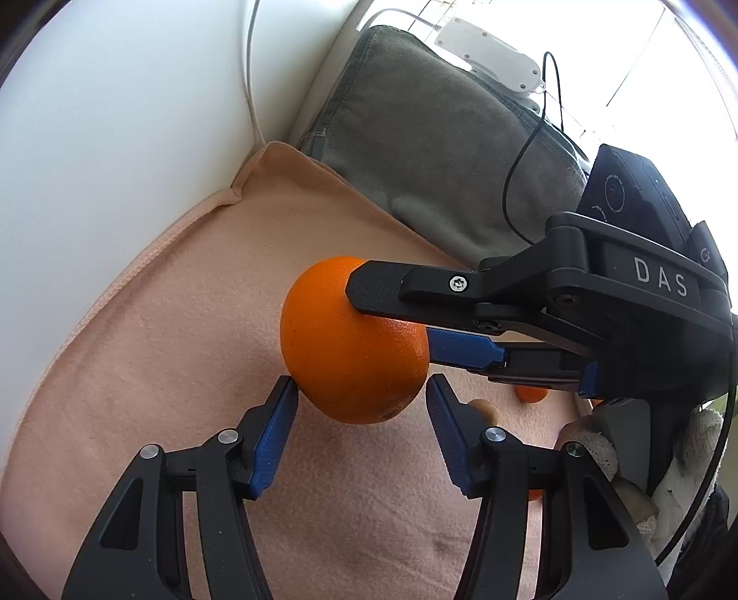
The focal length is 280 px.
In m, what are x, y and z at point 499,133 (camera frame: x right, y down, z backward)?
(0.134, -0.171, -0.218)

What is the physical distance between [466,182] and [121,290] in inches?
12.07

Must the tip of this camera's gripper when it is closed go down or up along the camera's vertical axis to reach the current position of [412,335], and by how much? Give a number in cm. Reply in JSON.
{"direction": "up", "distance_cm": 2.4}

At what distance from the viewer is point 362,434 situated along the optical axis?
0.479 feet

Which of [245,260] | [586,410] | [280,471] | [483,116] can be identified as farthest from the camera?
[586,410]

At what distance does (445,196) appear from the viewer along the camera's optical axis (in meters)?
0.279

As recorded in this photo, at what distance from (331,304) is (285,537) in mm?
106

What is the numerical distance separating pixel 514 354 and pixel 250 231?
0.197 meters

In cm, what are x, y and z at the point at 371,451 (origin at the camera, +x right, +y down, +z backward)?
(0.4, 7.9, -14.1)

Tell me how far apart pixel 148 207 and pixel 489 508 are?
194 millimetres

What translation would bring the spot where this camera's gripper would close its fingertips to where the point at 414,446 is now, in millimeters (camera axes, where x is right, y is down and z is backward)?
(31, 49, -24)

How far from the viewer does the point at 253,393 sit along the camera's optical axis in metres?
0.132

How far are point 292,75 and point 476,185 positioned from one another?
0.207 metres

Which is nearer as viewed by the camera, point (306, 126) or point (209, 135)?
point (209, 135)

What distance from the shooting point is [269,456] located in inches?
2.97

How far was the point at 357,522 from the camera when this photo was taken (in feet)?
0.361

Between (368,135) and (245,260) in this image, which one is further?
(368,135)

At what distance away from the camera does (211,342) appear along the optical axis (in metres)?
0.136

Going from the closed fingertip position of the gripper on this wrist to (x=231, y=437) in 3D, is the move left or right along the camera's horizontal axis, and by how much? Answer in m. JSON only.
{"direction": "left", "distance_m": 0.039}

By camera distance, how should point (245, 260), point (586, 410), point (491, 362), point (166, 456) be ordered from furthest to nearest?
1. point (586, 410)
2. point (245, 260)
3. point (491, 362)
4. point (166, 456)

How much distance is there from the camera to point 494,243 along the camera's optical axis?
29.1 centimetres

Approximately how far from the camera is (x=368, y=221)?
0.280 metres

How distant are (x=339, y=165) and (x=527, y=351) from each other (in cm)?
24.5

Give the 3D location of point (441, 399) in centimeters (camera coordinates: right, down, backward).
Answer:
(2.8, 3.4, -9.7)

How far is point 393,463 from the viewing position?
0.465 ft

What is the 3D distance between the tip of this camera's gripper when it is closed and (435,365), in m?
0.095

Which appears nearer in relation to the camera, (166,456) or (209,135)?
(166,456)
